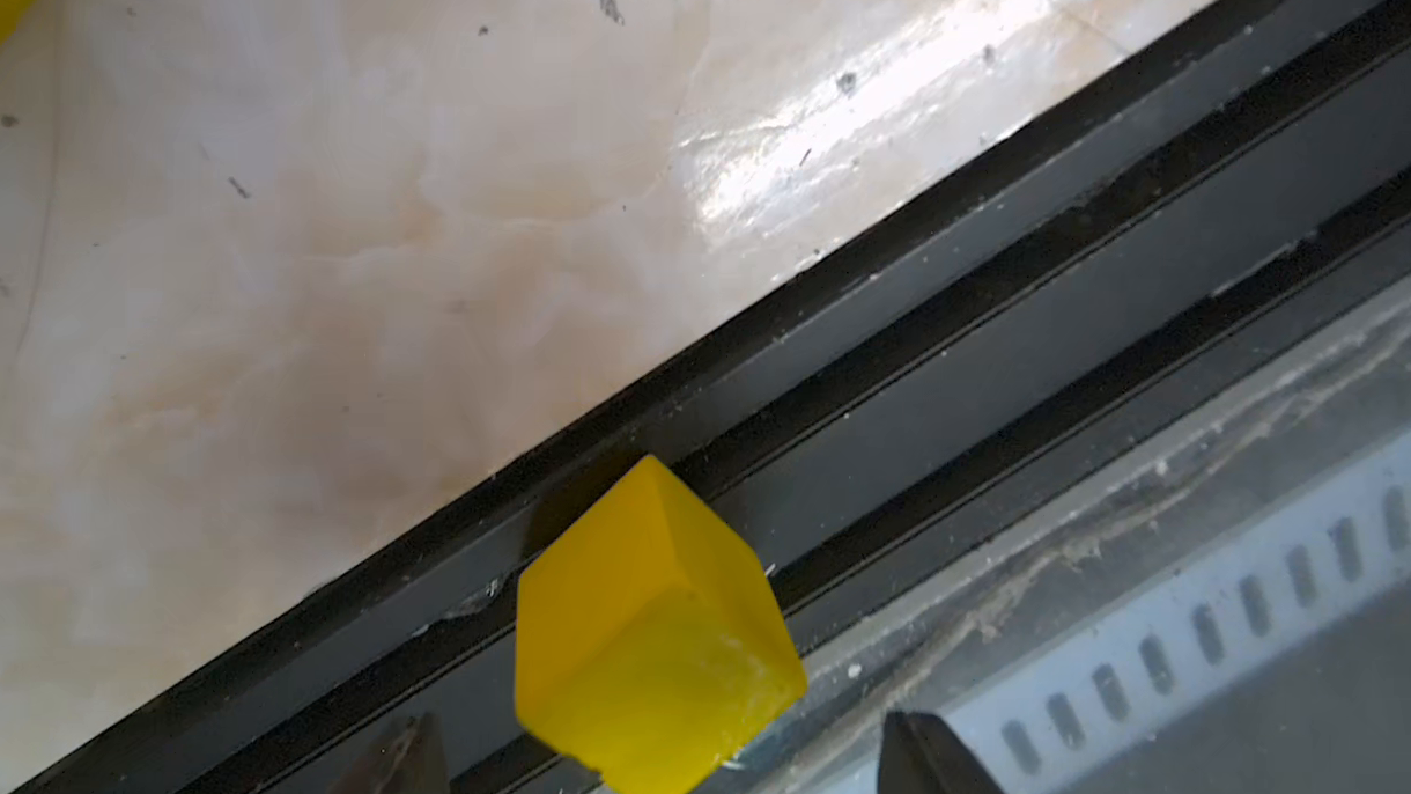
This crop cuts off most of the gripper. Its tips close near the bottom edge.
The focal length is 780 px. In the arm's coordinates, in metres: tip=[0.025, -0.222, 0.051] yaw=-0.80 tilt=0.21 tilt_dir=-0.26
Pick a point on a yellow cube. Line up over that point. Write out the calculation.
Yellow cube: pixel (657, 661)
Where the gripper would land: (640, 690)
Gap right in the image ≈ 0.002 m
Gap up in the image ≈ 0.005 m
Image right, in the arm's axes = (cos(yaw), sin(yaw)) = (cos(-0.80), sin(-0.80)) = (0.697, -0.717)
Image up, in the arm's axes = (-sin(yaw), cos(yaw)) = (0.717, 0.697)
Move = gap right × image right + gap up × image up = 0.002 × (0.697, -0.717) + 0.005 × (0.717, 0.697) = (0.005, 0.002) m
Goal = tip + move = (0.025, -0.222) + (0.005, 0.002) = (0.030, -0.220) m
Length of the move = √(0.005² + 0.002²) = 0.005 m
Lined up already (within 0.02 m)? 0.005 < 0.02, so yes
